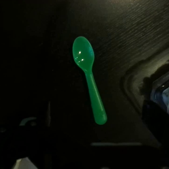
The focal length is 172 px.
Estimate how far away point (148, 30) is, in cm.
27.3
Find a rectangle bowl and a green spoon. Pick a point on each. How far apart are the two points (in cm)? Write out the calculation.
Rectangle bowl: pixel (160, 93), depth ≈ 27.8 cm
Green spoon: pixel (92, 87), depth ≈ 29.4 cm
Gap in the image plane ≈ 10.7 cm
Depth gap = 29.4 − 27.8 = 1.6 cm
Straight-line distance = √(gap in the image plane² + depth gap²) = √(10.7² + 1.6²) = 10.8 cm
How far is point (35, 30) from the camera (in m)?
0.275
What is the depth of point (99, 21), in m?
0.270
